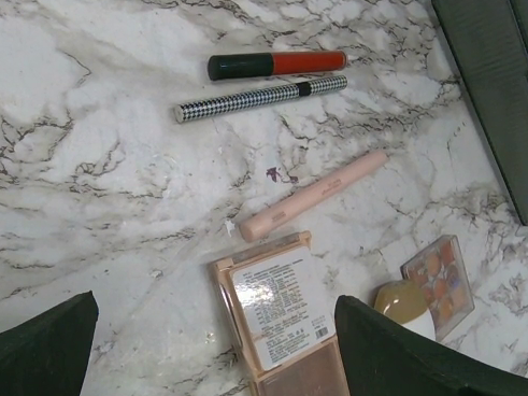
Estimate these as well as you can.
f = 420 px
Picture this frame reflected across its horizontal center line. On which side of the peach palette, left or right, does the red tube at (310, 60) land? Left
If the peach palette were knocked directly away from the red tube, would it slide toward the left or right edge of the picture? Right
